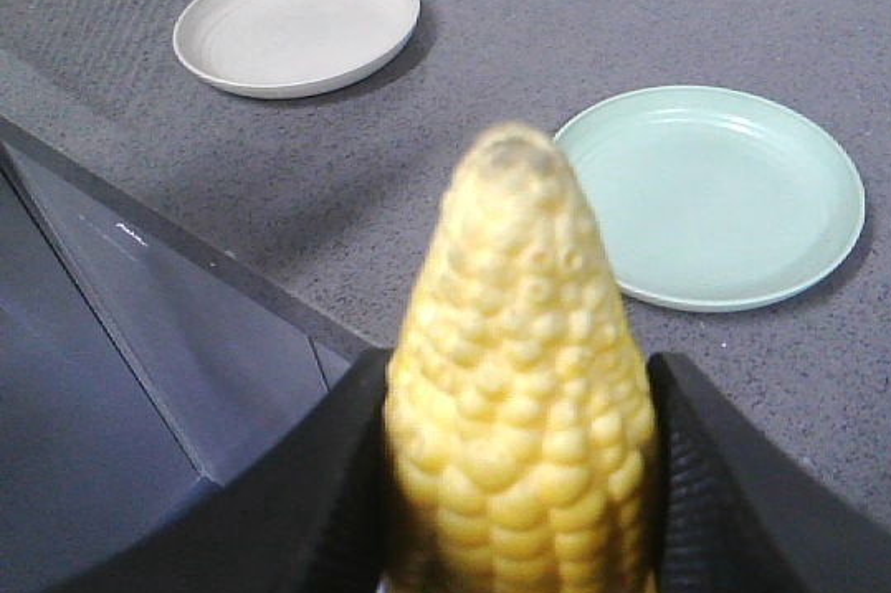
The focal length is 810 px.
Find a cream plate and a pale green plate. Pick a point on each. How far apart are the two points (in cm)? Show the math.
Cream plate: pixel (300, 27), depth ≈ 71.0 cm
Pale green plate: pixel (729, 203), depth ≈ 52.8 cm
Difference in the image plane ≈ 36.2 cm
Depth difference = 71.0 - 52.8 = 18.2 cm
Total distance = sqrt(difference in the image plane^2 + depth difference^2) = sqrt(36.2^2 + 18.2^2) = 40.5 cm
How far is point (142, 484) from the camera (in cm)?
111.2
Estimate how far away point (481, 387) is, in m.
0.093
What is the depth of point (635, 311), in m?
0.475
